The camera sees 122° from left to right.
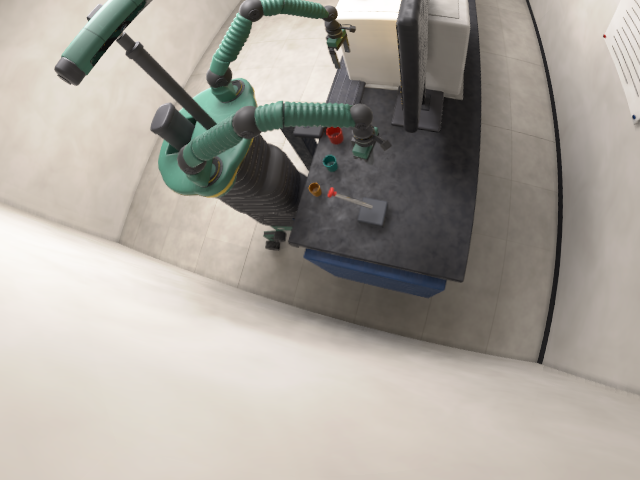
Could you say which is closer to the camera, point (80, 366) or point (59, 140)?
point (80, 366)

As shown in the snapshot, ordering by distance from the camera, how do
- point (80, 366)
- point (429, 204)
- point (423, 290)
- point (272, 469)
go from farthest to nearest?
point (423, 290) > point (429, 204) > point (80, 366) > point (272, 469)

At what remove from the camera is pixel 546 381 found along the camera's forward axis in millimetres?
896

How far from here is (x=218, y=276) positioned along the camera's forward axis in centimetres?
249.3

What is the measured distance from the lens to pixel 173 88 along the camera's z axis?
2.740 feet

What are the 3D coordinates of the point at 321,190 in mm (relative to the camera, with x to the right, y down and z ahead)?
(7, -244, 1470)

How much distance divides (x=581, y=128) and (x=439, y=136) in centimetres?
134.0

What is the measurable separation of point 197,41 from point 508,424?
4.621 meters

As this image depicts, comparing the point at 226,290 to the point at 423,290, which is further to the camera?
the point at 226,290

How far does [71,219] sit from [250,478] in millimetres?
3289

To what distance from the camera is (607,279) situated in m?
1.083

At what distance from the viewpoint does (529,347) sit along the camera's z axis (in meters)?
1.718

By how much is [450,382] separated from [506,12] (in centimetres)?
405.9

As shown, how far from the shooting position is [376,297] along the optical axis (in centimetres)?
211.5

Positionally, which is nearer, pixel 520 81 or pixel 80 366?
pixel 80 366

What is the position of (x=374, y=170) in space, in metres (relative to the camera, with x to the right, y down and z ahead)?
(0.268, -0.342, 1.437)

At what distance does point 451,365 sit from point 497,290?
3.797 feet

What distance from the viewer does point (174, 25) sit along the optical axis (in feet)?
9.133

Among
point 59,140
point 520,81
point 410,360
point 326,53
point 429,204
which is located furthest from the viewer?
point 326,53

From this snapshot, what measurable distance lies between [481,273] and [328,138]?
56.21 inches

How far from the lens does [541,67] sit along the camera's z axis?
2151 millimetres

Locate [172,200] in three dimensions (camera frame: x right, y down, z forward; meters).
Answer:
(-1.536, -0.411, 2.855)

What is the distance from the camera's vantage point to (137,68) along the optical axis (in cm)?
256.8
